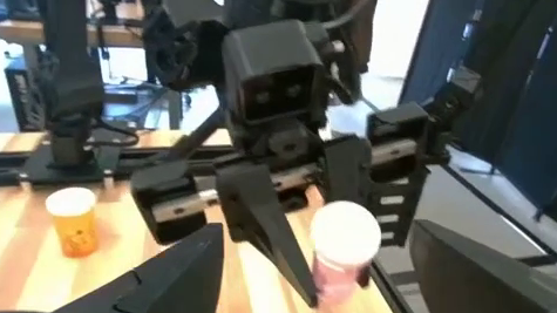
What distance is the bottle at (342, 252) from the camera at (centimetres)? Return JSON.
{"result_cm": 14.2}

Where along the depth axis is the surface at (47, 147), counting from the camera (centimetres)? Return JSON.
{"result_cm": 59.1}

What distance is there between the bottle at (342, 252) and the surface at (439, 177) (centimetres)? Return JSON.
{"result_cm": 264.3}

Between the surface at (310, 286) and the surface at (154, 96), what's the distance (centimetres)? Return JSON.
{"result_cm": 266.6}

